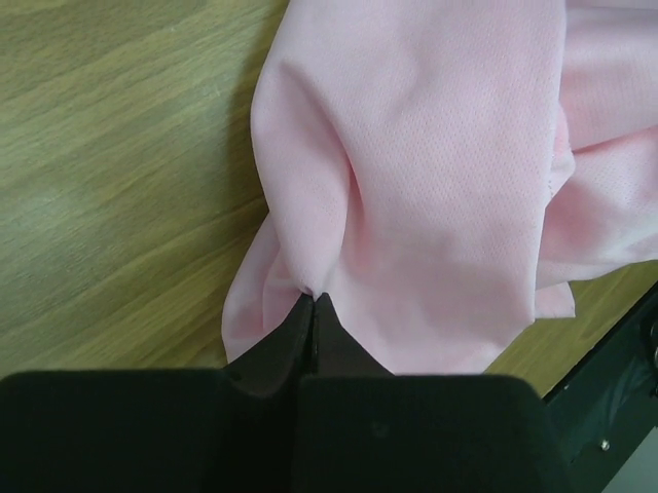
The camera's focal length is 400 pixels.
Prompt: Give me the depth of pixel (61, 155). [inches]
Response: 5.7 inches.

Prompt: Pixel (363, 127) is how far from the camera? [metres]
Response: 0.138 metres.

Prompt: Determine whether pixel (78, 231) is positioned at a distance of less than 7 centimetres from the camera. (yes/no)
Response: No.

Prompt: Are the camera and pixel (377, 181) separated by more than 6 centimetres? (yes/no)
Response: Yes.

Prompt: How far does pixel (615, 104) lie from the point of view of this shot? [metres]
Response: 0.145 metres.

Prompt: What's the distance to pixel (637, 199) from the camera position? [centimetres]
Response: 15.8 centimetres.

